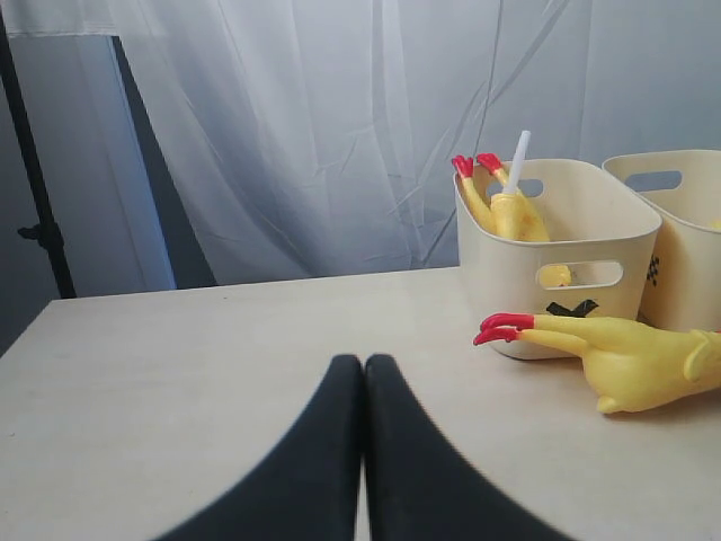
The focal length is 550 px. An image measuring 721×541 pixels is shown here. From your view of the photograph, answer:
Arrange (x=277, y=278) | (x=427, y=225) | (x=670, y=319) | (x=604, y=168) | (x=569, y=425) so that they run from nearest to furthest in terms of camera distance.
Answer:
(x=569, y=425), (x=670, y=319), (x=604, y=168), (x=427, y=225), (x=277, y=278)

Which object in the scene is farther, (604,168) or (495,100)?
(495,100)

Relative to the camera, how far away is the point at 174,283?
3.804ft

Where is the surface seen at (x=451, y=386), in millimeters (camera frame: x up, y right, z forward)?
(-142, 93, 561)

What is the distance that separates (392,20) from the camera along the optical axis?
2.506 ft

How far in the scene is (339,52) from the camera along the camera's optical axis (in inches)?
31.10

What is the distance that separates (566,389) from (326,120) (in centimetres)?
51.5

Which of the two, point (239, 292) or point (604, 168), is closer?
point (604, 168)

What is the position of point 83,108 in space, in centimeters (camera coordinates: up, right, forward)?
(24.0, -48.4, 98.4)

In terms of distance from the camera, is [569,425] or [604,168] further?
[604,168]

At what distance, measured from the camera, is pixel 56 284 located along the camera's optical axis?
34.38 inches

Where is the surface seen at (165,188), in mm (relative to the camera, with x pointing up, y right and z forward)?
(106, -364, 1043)

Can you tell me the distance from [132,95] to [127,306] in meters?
0.407

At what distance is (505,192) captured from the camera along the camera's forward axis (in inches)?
25.79

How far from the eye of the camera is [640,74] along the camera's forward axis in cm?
81.0

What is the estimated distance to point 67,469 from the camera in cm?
49.9

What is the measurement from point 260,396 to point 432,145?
0.473 metres

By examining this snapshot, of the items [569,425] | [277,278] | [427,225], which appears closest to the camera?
[569,425]

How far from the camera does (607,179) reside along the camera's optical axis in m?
0.655

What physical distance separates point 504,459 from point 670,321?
252 mm

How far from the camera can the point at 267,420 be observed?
53.6cm

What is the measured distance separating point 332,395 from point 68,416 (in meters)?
0.567

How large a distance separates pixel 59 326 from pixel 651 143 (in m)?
0.882
